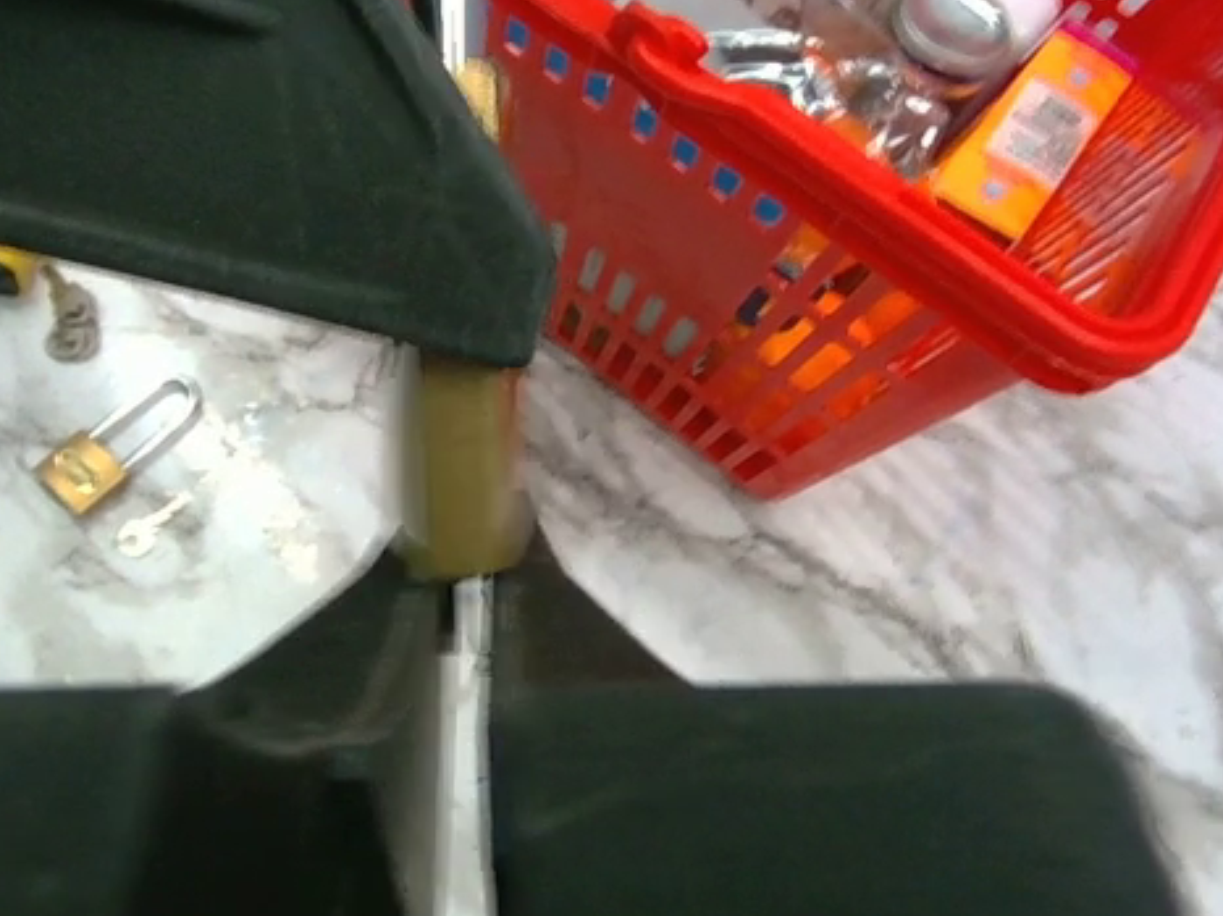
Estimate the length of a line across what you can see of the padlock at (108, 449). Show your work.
True size: about 7.6 cm
Opposite edges: (56, 496), (191, 378)
Size in the image = sqrt((191 - 56)^2 + (496 - 378)^2) = 179 px
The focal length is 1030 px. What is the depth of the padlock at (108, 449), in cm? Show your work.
Distance from the camera = focal length * true size / size in the image = 1030 * 7.6 / 179 = 43.7 cm
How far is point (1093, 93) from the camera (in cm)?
45.5
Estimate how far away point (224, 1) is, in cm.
8.6
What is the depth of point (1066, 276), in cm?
32.9
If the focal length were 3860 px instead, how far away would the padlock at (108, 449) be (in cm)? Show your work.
Distance from the camera = focal length * true size / size in the image = 3860 * 7.6 / 179 = 163.9 cm
